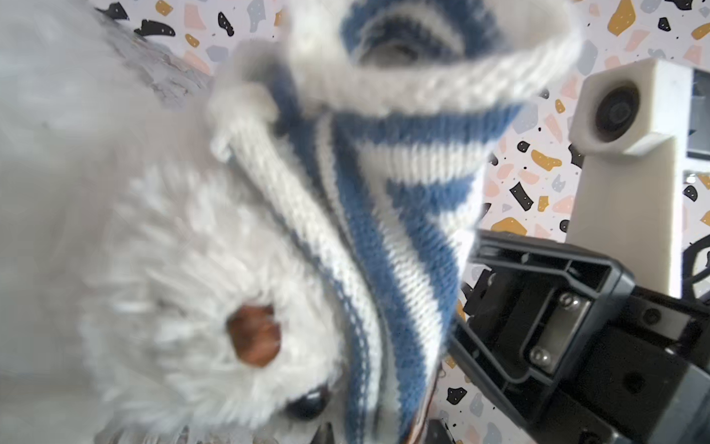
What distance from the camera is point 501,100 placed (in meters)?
0.054

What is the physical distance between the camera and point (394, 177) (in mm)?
64

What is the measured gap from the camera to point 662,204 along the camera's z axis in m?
0.119

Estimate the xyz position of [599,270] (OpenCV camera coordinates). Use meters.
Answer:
(0.087, 0.016, 0.112)

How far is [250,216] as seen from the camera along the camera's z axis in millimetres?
69

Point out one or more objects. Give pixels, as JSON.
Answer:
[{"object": "brown nose", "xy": [256, 335]}, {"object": "dark glossy eye", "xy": [306, 405]}]

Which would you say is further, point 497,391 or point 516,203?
point 516,203

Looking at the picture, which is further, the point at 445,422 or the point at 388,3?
the point at 445,422

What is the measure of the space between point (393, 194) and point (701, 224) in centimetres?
75.2

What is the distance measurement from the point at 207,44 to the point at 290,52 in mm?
667

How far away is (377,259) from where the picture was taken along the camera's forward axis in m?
0.072

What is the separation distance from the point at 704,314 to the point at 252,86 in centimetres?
14.4

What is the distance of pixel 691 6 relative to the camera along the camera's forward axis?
0.581m

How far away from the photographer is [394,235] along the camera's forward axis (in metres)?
0.071

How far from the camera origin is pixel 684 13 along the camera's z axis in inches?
22.97

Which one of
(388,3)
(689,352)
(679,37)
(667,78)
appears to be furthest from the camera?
(679,37)

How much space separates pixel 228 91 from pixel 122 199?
2.8 centimetres

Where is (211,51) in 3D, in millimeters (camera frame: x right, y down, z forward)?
(-249, -276, 645)
